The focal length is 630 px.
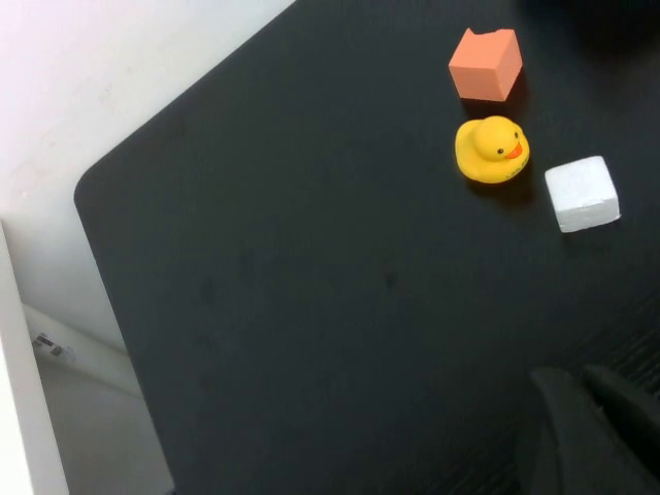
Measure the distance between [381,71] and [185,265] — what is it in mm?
256

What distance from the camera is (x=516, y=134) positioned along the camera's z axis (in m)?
0.451

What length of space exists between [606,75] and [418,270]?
0.680 ft

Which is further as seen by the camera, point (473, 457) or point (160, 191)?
point (160, 191)

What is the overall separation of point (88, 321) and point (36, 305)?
0.258 feet

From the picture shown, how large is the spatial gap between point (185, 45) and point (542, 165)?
0.425 metres

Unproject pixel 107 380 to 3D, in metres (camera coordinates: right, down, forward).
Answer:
(-0.322, 0.181, 0.904)

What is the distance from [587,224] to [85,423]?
90.0cm

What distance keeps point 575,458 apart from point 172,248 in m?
0.542

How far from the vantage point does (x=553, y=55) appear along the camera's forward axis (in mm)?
513

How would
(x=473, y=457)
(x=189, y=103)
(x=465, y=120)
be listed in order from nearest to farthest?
(x=473, y=457) < (x=465, y=120) < (x=189, y=103)

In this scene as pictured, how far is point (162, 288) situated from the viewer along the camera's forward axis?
0.570 meters

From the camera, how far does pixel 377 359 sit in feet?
1.453

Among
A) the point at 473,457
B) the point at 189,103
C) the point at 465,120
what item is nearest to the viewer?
the point at 473,457

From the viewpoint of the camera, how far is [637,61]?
0.475 meters

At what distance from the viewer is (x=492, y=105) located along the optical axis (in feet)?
1.685

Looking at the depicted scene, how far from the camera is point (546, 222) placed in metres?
0.440

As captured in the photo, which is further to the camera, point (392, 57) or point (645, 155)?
point (392, 57)

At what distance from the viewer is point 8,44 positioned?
60.6cm

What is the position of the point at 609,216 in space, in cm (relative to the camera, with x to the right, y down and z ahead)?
(18.2, -2.5, 41.5)

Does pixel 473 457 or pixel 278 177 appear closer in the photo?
pixel 473 457

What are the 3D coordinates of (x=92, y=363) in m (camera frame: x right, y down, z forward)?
(-0.327, 0.149, 0.860)

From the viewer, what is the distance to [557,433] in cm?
9.1
